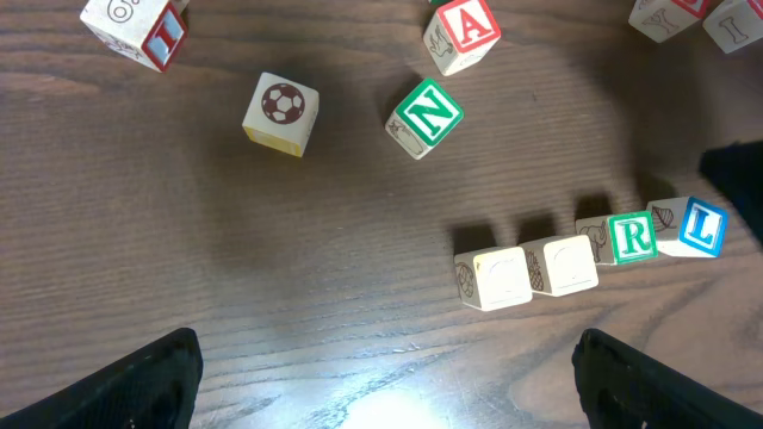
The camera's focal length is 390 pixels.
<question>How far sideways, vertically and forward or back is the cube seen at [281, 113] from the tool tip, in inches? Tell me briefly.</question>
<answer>Looks like 2.0 in to the left, 1.3 in up and 4.9 in forward.</answer>
